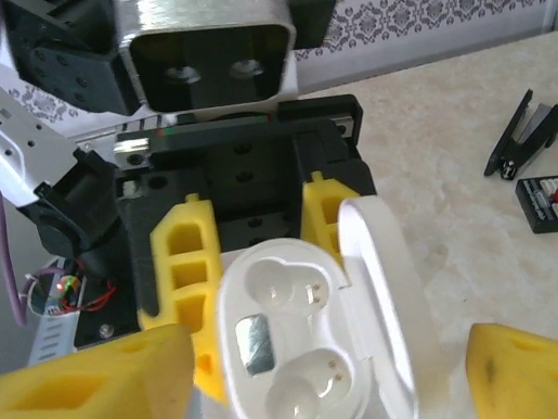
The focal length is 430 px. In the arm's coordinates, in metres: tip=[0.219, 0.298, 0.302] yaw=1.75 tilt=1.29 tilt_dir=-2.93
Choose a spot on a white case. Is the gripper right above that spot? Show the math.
White case: pixel (311, 329)
Spot straight below the gripper: (344, 399)
Error right in the image ≈ -0.008 m
Error up in the image ≈ 0.018 m
Image right, in the arm's axes = (cos(yaw), sin(yaw)) = (cos(1.75), sin(1.75)) = (-0.178, 0.984)
Image up, in the arm's axes = (-sin(yaw), cos(yaw)) = (-0.984, -0.178)
Move = error right × image right + error up × image up = -0.008 × (-0.178, 0.984) + 0.018 × (-0.984, -0.178) = (-0.016, -0.011) m
New position = tip + move = (0.219, 0.298) + (-0.016, -0.011) = (0.203, 0.287) m
Length of the move = √((-0.016)² + (-0.011)²) = 0.019 m
Lined up (within 0.02 m)? 0.019 < 0.02, so yes
